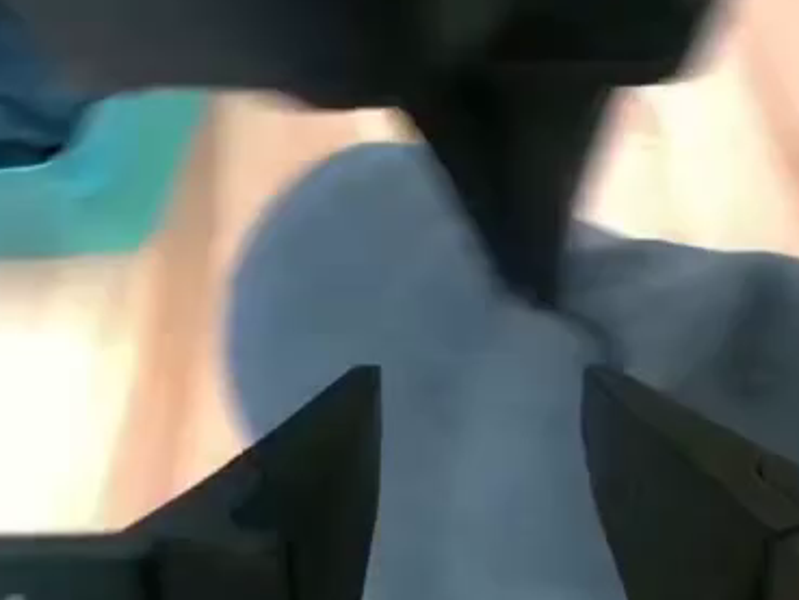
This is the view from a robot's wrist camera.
Input: Where does the teal bin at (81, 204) sit, left or right, with respect to the gripper?
Output: left
Input: What's the approach-axis offset to the teal bin from the fingertips?
Output: 20.6 cm
